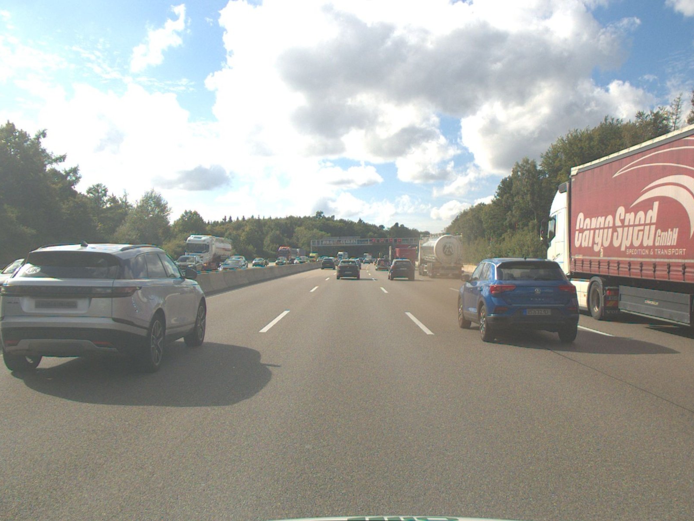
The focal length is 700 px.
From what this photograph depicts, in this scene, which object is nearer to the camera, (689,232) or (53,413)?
(53,413)

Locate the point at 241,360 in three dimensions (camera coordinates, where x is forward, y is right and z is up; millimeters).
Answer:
(10647, -1595, -1436)

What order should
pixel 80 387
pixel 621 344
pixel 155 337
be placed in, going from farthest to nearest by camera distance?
1. pixel 621 344
2. pixel 155 337
3. pixel 80 387

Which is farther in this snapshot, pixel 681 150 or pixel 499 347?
pixel 681 150

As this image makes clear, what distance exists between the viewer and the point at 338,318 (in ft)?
59.6

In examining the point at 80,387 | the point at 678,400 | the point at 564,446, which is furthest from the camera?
the point at 80,387

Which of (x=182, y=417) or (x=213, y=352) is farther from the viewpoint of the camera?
(x=213, y=352)

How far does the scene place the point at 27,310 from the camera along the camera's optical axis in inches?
273

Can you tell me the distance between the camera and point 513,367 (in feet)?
33.2

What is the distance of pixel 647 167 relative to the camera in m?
15.3

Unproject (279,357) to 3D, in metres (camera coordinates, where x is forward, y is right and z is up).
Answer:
(10.83, -1.03, -1.43)

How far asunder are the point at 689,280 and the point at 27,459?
38.9 feet

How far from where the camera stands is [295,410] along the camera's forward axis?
7.15 meters

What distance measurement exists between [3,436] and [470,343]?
8.37 meters

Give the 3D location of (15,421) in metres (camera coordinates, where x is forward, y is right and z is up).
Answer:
(6.78, -3.16, -1.47)

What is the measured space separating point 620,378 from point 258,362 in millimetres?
5072

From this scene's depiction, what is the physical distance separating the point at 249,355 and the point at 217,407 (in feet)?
12.5

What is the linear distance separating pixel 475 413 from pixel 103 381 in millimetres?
3923

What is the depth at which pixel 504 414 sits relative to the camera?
6.93 metres

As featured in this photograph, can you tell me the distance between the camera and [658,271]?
48.5ft

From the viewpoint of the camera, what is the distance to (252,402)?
759cm

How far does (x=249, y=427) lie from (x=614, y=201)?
1342 centimetres

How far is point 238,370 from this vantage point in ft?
32.0
